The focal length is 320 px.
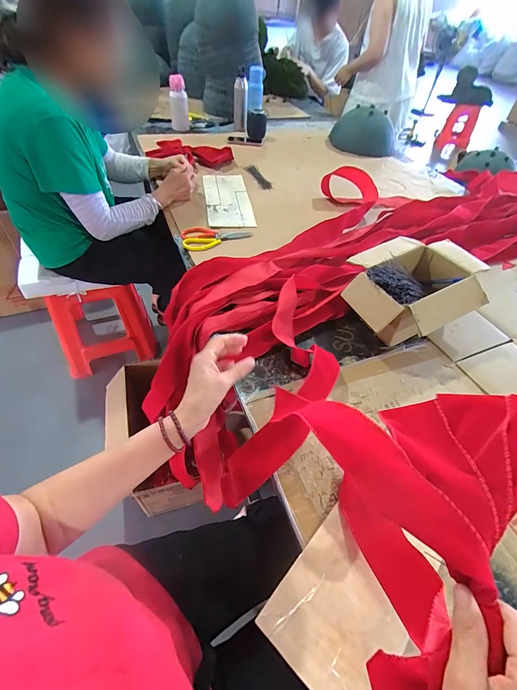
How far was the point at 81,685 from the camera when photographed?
203mm

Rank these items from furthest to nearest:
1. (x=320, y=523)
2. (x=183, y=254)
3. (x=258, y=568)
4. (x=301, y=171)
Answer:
(x=301, y=171), (x=183, y=254), (x=258, y=568), (x=320, y=523)

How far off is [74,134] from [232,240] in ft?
1.497

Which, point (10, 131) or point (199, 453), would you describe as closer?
point (199, 453)

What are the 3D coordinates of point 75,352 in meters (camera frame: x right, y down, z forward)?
(-0.766, 0.032, 1.332)

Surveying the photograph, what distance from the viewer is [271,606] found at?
1.270 feet

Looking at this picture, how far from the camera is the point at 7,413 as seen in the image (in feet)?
5.480

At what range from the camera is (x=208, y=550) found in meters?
0.525

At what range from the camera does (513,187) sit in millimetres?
1113

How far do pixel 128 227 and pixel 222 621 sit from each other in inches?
38.47

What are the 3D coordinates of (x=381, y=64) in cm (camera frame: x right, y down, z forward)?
(68.9, -157.1, 178.3)

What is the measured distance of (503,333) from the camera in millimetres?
726

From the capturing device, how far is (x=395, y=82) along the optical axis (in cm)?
184.7

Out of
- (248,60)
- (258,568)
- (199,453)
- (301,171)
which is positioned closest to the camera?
(258,568)

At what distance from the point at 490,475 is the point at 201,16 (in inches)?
84.63

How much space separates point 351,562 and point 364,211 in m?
0.950

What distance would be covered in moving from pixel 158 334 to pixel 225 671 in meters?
1.325

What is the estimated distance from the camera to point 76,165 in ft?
2.785

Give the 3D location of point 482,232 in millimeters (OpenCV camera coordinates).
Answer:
(661, -331, 937)

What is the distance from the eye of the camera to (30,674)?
0.188 meters

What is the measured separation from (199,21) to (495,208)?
5.368 ft

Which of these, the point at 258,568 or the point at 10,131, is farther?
the point at 10,131
